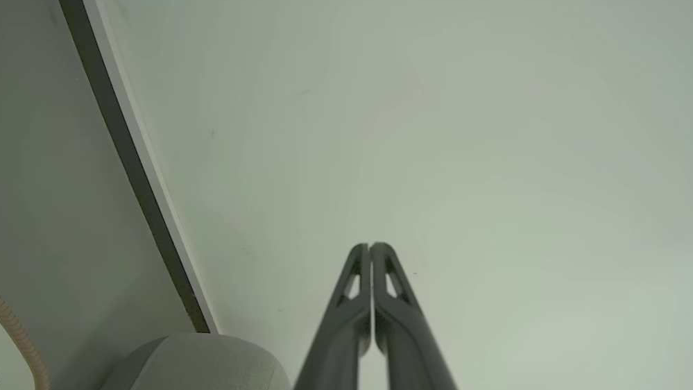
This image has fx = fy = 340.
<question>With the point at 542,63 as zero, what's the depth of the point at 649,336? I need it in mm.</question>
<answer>291 mm.</answer>
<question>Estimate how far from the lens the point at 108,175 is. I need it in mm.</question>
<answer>662 mm.</answer>
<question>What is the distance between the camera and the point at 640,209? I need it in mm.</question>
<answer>657 mm.</answer>
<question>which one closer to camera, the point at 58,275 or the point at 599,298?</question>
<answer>The point at 58,275.</answer>
